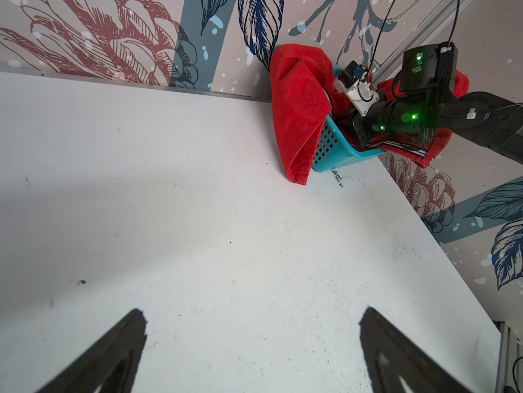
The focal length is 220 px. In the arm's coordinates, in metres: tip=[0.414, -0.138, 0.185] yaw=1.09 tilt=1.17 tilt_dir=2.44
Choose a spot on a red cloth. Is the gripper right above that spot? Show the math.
Red cloth: pixel (301, 67)
Where the gripper would land: (167, 350)
Error right in the image: about 0.130 m
Error up in the image: about 0.404 m
Image right, in the arm's axes = (cos(yaw), sin(yaw)) = (cos(1.09), sin(1.09)) = (0.462, 0.887)
Image up, in the arm's axes = (-sin(yaw), cos(yaw)) = (-0.887, 0.462)
Move = error right * image right + error up * image up = 0.130 * (0.462, 0.887) + 0.404 * (-0.887, 0.462) = (-0.298, 0.302) m
New position = tip + move = (0.414, -0.138) + (-0.298, 0.302) = (0.116, 0.164) m
Length of the move = sqrt((-0.298)^2 + 0.302^2) = 0.424 m
Lined up (within 0.02 m)? 0.424 >= 0.02, so no
